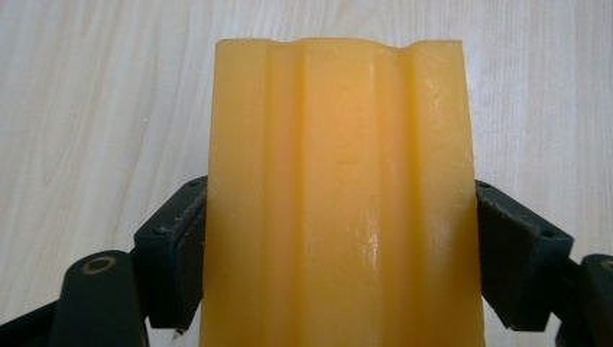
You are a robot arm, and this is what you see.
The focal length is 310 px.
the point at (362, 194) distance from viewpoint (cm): 7.6
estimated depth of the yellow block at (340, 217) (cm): 7.5
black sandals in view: N
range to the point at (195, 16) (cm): 20.9
